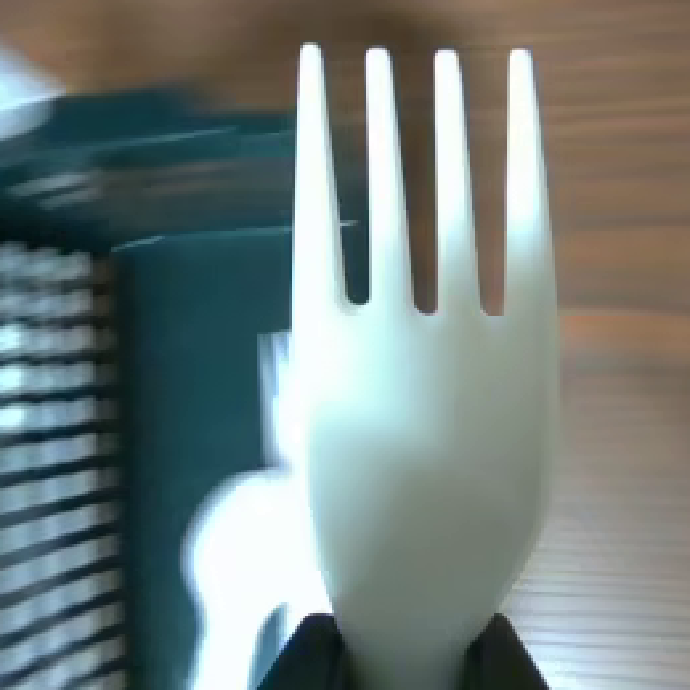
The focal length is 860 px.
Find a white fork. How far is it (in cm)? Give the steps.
Location: (425, 386)
Edge pixels: (309, 444), (553, 444)
Size in the image = 553 - 309 = 244 px
True size ~ 2.5 cm
Distance = focal length * true size / size in the image = 860 * 2.5 / 244 = 8.8 cm
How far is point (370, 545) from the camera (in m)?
0.087
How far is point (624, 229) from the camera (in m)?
0.282
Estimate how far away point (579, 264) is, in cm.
28.5
